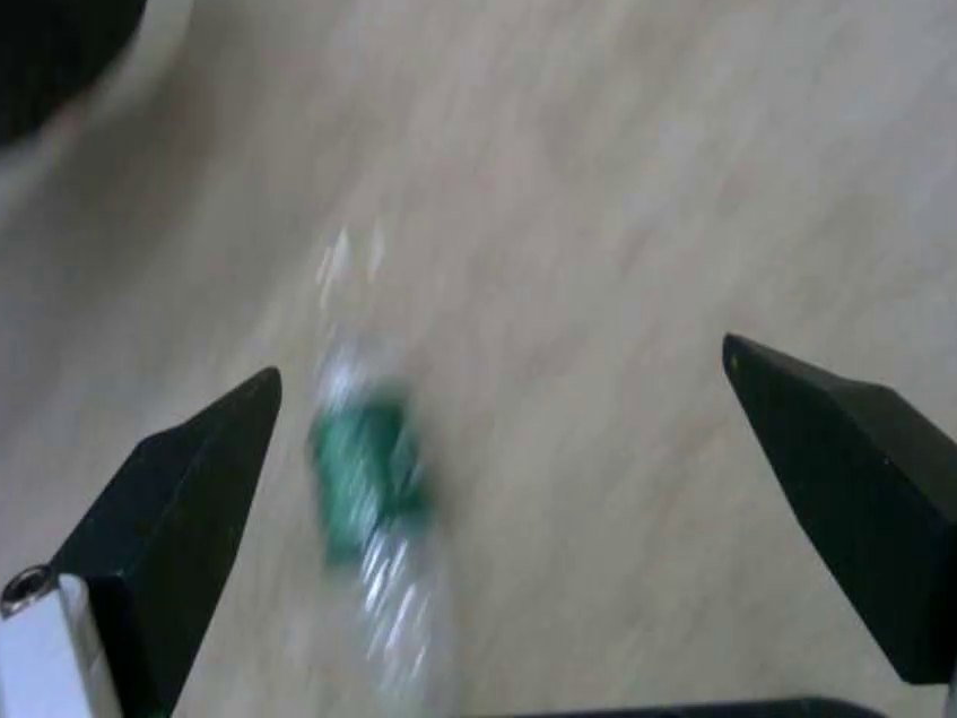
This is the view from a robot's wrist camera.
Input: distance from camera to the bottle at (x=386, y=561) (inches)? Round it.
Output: roughly 13 in
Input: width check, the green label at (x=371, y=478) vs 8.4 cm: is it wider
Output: no
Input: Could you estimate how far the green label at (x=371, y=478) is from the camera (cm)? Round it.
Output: roughly 32 cm
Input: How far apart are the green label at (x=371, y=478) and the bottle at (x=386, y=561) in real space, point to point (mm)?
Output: roughly 37 mm
